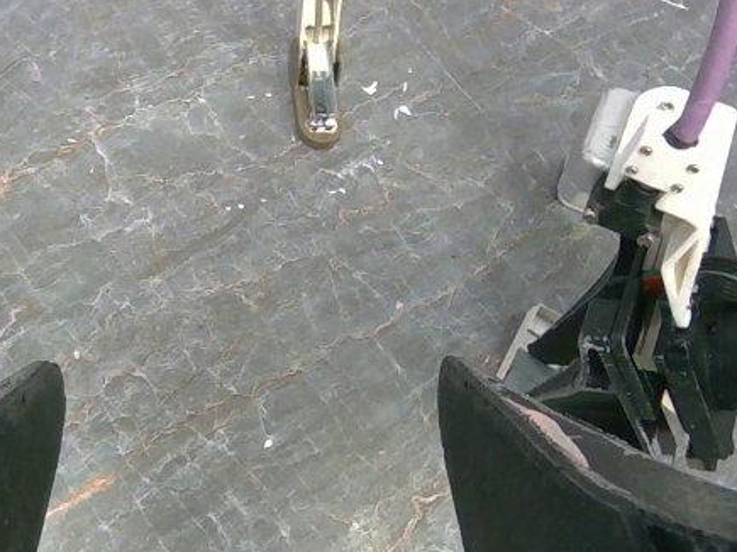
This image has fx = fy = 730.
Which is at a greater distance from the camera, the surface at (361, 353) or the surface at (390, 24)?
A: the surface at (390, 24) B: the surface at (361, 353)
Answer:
A
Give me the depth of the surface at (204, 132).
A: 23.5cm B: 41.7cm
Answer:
B
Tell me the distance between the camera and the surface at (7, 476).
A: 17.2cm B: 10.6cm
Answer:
B
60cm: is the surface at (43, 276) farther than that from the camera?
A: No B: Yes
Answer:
A
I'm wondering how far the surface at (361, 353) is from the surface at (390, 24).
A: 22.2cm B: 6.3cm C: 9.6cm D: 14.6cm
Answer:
A
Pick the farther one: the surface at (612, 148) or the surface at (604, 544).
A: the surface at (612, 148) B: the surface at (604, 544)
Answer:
A
